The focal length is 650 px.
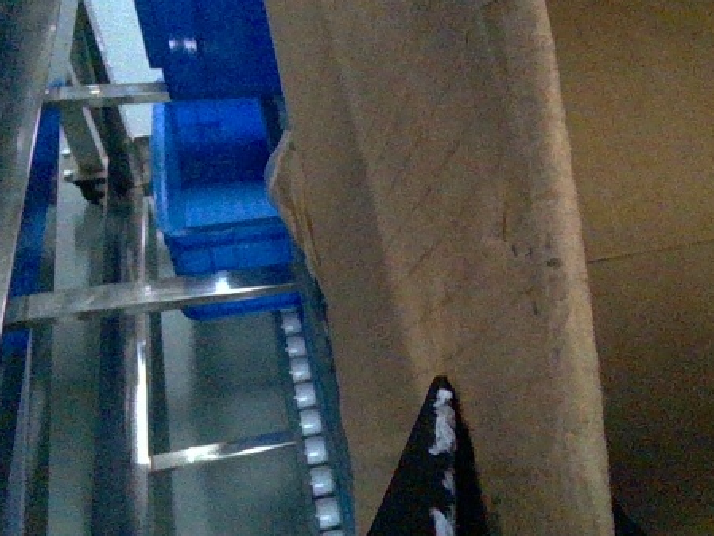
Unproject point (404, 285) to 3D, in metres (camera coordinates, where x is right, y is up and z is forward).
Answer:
(0.008, -0.003, 0.112)

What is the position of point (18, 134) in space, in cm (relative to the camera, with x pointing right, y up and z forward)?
(-24.6, 9.8, 49.0)

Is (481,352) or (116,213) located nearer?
(481,352)

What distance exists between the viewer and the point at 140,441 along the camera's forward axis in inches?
30.03

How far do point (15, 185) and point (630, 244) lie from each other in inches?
15.63

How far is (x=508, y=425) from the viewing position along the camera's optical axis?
7.5cm

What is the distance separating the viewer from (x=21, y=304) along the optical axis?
1.348 ft

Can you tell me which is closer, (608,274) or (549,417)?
(549,417)

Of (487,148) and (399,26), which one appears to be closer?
(487,148)

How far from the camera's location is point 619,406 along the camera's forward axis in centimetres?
25.8

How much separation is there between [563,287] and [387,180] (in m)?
0.057

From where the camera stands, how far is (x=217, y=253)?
2.576ft

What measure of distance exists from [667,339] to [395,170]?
20.8cm

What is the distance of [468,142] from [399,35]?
0.099ft

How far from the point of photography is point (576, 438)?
0.061m

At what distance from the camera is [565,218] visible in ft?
0.202

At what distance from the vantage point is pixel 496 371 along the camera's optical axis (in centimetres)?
7.5

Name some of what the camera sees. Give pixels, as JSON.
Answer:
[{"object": "roller rails", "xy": [312, 454]}]
